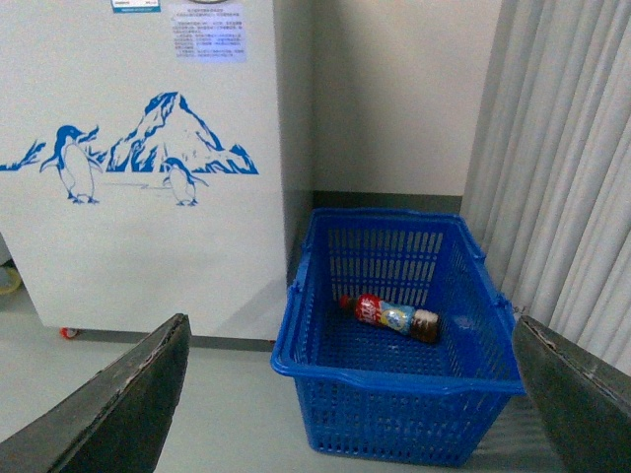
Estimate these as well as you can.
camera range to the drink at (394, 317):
84 cm
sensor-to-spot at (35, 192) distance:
64 cm
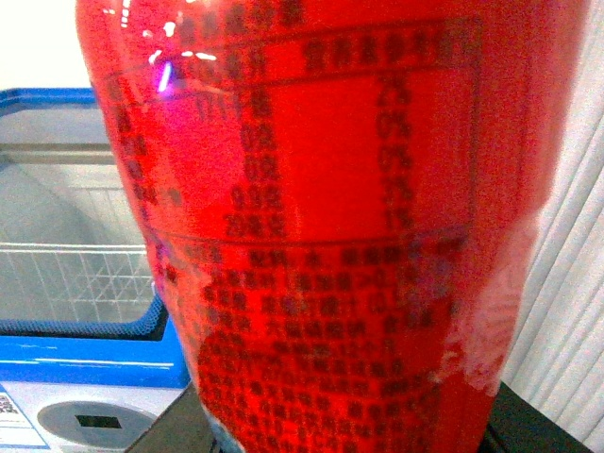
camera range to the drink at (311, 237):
5 cm
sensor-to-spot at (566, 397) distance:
55 cm
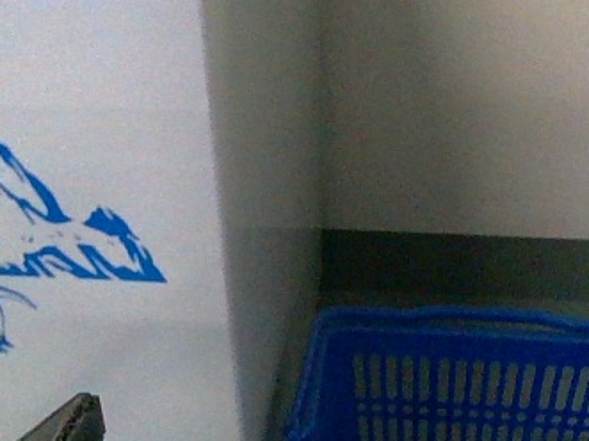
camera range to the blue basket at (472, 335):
62 cm
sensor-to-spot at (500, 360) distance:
63 cm
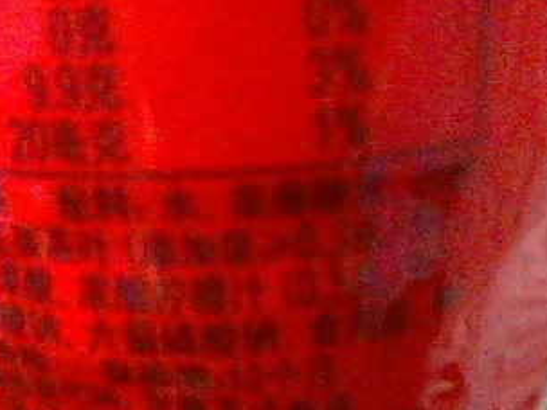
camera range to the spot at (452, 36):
5 cm
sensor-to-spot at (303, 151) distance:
5 cm
